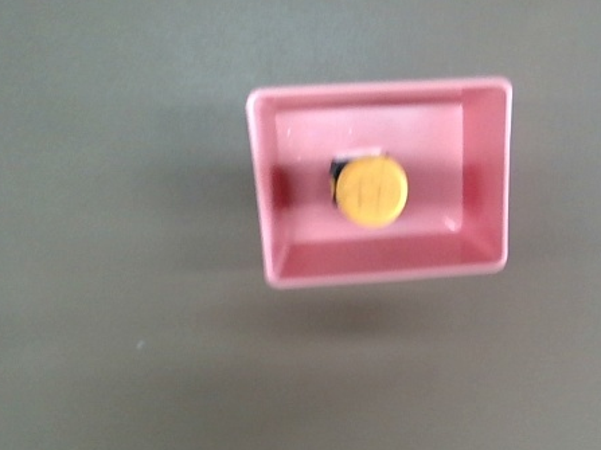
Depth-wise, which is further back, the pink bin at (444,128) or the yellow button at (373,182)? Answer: pink bin
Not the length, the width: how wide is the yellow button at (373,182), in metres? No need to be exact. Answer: 0.04
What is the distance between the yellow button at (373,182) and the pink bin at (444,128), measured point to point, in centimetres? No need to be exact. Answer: 10
